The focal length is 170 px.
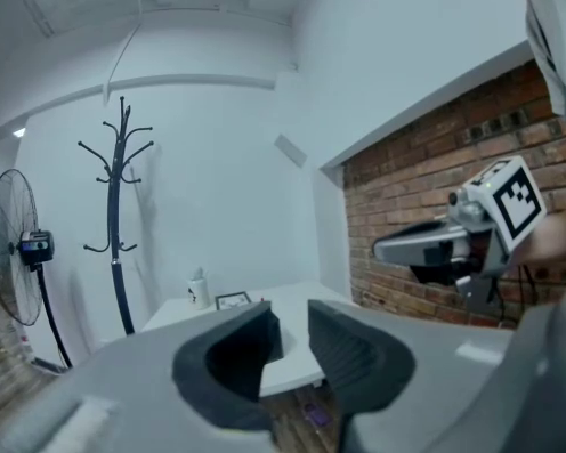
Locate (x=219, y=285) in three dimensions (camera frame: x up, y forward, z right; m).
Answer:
(-0.337, 0.917, -0.355)

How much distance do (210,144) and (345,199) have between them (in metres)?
0.863

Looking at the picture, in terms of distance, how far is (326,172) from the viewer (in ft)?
3.178

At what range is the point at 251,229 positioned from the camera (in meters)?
0.979

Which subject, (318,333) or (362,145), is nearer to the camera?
(318,333)

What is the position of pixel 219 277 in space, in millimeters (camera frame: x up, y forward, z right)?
(-291, 918, -354)

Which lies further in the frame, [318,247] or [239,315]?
[318,247]

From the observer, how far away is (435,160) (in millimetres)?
449

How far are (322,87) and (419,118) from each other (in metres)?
0.583

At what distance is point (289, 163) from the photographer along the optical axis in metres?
1.058

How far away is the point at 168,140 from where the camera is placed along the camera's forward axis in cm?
83.5

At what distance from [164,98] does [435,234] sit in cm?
141.0

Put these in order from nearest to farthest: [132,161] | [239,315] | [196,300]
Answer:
[239,315]
[196,300]
[132,161]

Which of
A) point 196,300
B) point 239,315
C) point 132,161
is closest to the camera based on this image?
point 239,315

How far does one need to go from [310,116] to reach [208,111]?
65.2cm

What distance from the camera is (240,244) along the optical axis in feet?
3.139

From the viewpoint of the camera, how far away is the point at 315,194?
3.091 ft

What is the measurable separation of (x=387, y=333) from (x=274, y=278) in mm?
1000

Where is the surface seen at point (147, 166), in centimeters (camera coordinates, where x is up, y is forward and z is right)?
(34.0, 80.3, -77.6)

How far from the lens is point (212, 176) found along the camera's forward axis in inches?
36.09

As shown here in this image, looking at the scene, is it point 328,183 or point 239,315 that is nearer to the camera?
point 239,315

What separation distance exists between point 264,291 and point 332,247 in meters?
0.450

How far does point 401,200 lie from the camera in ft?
2.022
